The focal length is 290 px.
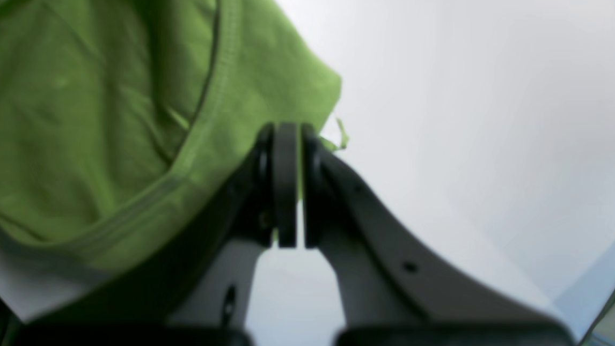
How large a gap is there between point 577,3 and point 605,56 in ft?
0.27

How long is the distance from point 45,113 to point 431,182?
0.897 ft

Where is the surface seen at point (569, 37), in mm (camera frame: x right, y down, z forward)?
(260, -135, 296)

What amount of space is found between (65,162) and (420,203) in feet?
0.83

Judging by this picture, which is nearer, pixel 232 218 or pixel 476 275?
pixel 232 218

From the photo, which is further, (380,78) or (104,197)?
(380,78)

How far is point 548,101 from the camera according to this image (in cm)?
30.4

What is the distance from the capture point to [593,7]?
301 mm

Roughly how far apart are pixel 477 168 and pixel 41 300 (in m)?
0.34

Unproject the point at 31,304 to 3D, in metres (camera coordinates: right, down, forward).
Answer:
(-0.157, 0.075, 0.161)

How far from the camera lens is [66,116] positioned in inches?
5.68

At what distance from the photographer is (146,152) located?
0.504 ft

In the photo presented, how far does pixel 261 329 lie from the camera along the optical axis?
22.4 cm

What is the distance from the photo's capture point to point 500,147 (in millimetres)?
290

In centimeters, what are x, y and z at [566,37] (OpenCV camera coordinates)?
(25.6, -13.4, 29.5)

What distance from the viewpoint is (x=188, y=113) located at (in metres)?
0.15

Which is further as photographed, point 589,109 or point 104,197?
point 589,109

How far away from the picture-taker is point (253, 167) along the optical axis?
0.301ft

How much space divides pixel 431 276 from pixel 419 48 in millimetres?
219

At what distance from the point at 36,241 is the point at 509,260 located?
16.23 inches

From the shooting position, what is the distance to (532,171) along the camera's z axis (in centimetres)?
31.7

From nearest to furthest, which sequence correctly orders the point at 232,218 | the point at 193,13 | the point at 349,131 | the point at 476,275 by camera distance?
the point at 232,218 → the point at 193,13 → the point at 349,131 → the point at 476,275

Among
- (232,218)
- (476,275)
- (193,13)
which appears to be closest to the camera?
(232,218)
